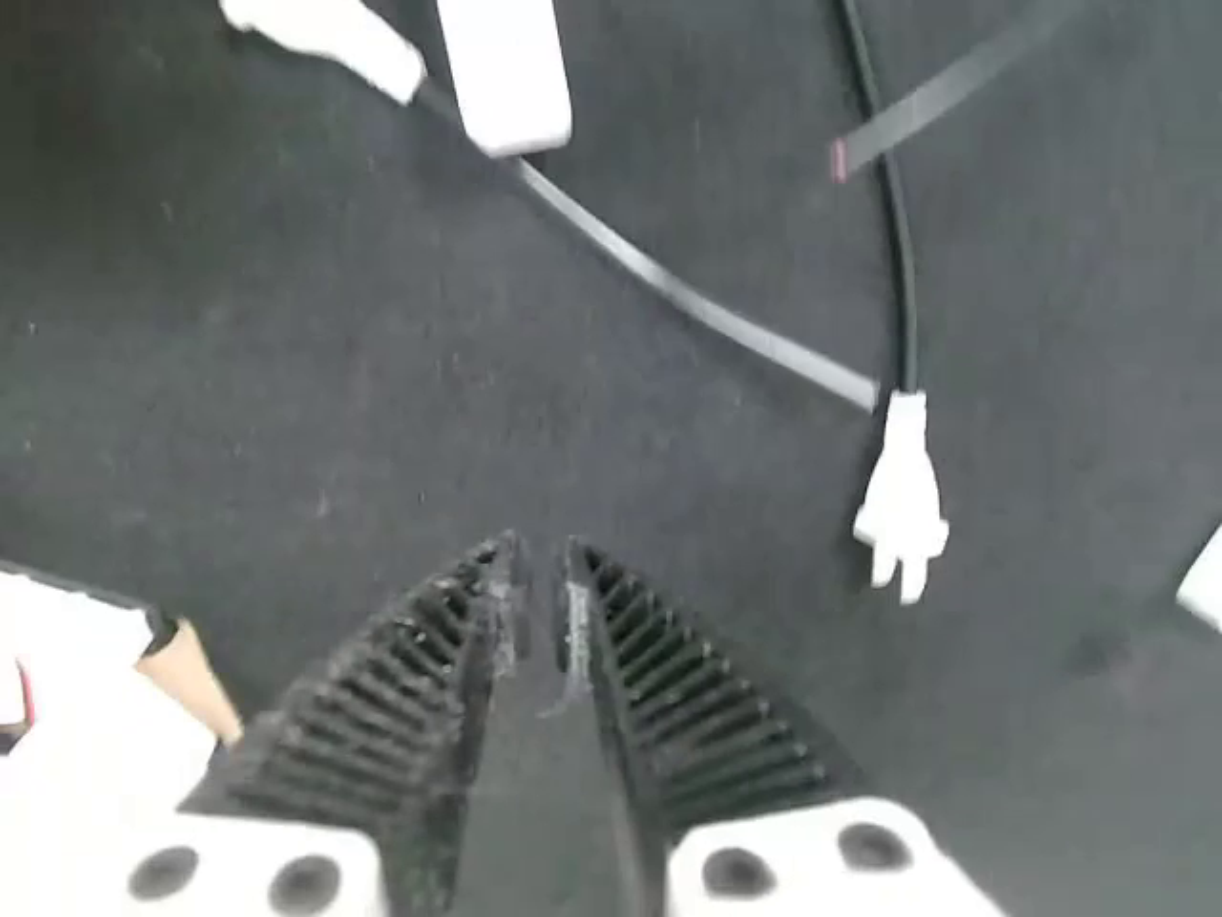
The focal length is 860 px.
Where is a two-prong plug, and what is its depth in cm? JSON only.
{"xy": [902, 509], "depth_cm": 24.0}
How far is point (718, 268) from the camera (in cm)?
21.4
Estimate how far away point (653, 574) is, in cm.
25.0
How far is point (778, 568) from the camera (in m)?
0.253
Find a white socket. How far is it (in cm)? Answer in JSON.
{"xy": [499, 69], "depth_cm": 18.9}
